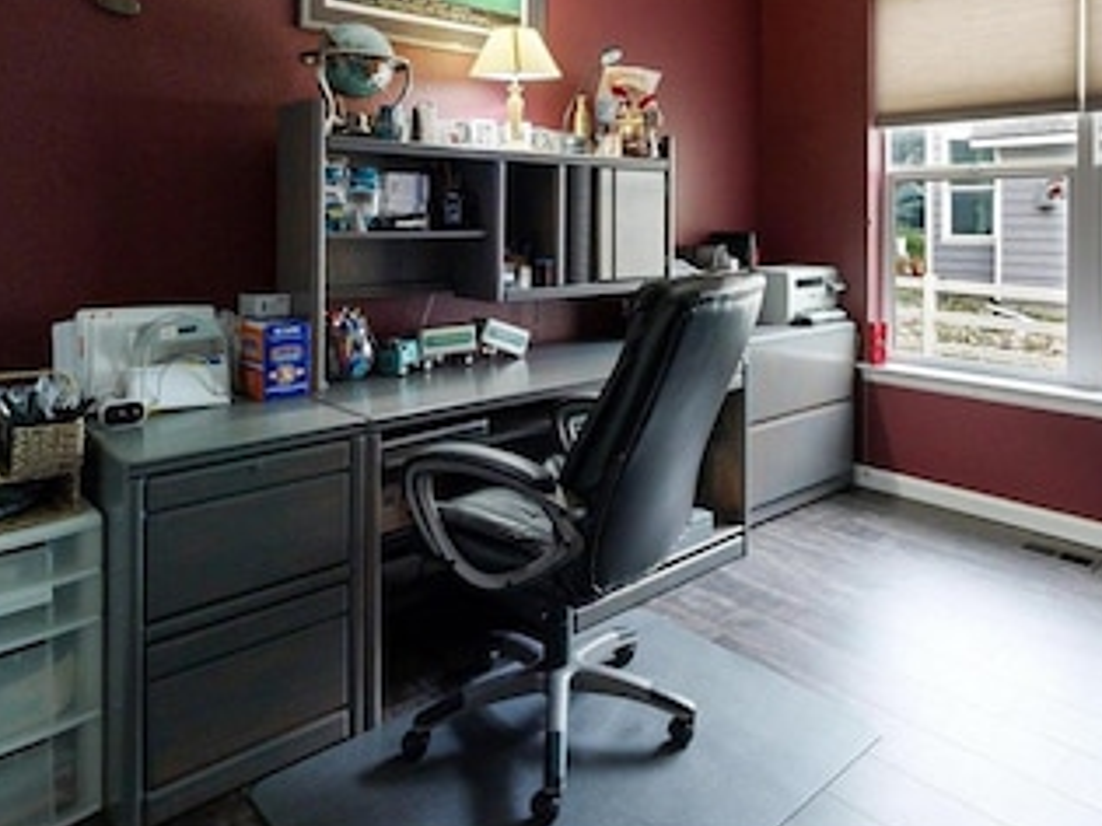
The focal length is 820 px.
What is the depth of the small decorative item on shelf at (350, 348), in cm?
252.5
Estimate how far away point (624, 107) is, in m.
3.236
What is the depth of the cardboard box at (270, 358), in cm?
224.2
